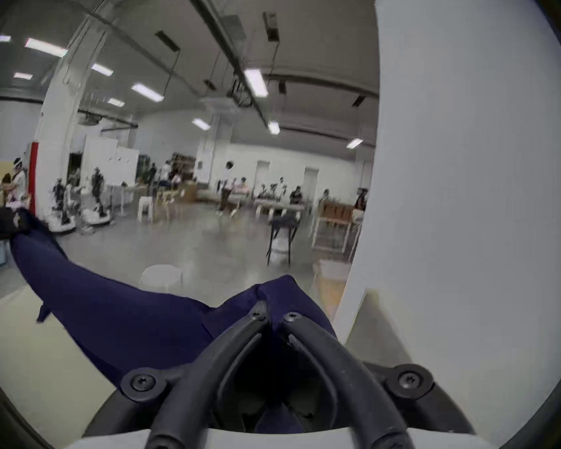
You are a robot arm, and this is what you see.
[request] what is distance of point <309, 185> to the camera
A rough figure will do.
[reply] About 695 cm.
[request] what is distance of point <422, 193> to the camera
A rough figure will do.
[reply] About 54 cm.
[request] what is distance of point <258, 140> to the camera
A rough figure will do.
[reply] About 692 cm.
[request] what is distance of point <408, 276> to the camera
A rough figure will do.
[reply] About 55 cm.
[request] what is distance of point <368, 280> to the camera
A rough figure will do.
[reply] About 86 cm.
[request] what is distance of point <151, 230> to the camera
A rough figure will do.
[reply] About 327 cm.
